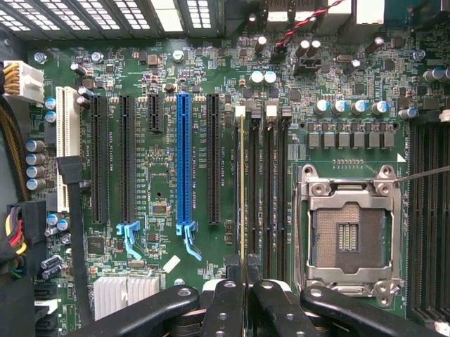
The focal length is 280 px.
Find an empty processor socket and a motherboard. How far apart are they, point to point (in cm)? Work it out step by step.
Empty processor socket: pixel (348, 235), depth ≈ 19.6 cm
Motherboard: pixel (162, 232), depth ≈ 20.1 cm
Gap in the image plane ≈ 13.3 cm
Depth gap = 20.1 − 19.6 = 0.5 cm
Distance = √(gap in the image plane² + depth gap²) = √(13.3² + 0.5²) = 13.3 cm
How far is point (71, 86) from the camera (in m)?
0.200
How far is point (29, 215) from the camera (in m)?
0.185
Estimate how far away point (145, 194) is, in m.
0.201
